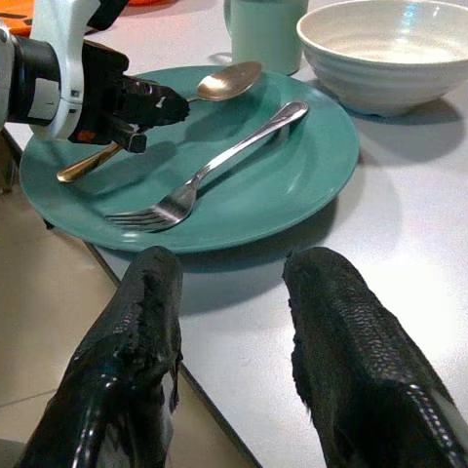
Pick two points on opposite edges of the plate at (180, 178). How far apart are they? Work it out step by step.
Physical span ≈ 20.6 cm
Edge pixels: (43, 217), (355, 130)
Apparent span = √((355 − 43)² + (217 − 130)²) = 324 px
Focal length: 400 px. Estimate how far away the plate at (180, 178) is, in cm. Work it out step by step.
Distance from the camera = focal length × physical span ÷ apparent span = 400 × 20.6 ÷ 324 = 25.4 cm
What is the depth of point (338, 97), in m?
0.33
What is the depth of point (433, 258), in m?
0.22
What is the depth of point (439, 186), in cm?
26.4
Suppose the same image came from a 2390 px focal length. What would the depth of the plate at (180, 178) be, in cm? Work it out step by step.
Distance from the camera = focal length × physical span ÷ apparent span = 2390 × 20.6 ÷ 324 = 152.0 cm
